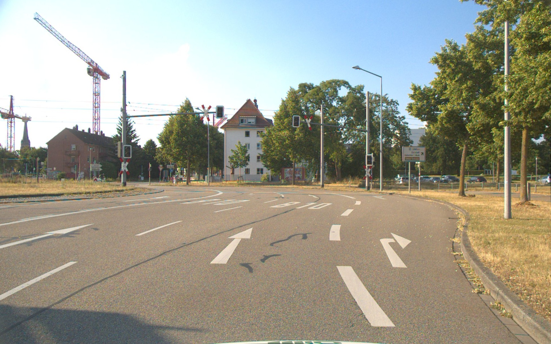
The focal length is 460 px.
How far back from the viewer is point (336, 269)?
735 centimetres

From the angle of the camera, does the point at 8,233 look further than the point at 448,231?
No

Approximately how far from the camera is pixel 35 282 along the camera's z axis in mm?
6322

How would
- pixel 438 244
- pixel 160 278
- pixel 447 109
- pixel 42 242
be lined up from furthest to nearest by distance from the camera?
pixel 447 109, pixel 438 244, pixel 42 242, pixel 160 278

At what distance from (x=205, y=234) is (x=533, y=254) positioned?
6895 millimetres

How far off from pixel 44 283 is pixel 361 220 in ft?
33.9

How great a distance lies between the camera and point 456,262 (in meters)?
8.22

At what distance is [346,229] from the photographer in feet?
40.7

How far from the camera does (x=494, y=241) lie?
9.68m

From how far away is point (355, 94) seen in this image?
61.2m

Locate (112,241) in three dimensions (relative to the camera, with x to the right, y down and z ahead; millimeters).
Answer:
(-3570, 1465, 9882)

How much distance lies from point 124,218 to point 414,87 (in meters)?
21.4

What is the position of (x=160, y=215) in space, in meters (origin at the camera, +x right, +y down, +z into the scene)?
(-3.97, 1.47, 15.45)

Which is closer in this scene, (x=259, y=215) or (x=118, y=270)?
(x=118, y=270)

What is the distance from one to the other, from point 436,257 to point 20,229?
32.4 ft

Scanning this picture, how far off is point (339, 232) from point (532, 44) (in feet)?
19.3

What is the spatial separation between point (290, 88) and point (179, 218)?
4347 cm

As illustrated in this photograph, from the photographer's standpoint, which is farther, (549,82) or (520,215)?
(520,215)

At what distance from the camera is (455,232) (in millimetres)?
12291

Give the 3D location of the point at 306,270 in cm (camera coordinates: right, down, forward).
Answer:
(41, 152, 730)

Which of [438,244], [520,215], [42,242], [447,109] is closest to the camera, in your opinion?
[42,242]

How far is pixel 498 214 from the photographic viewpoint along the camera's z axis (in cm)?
1616

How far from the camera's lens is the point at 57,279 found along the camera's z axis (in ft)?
21.5
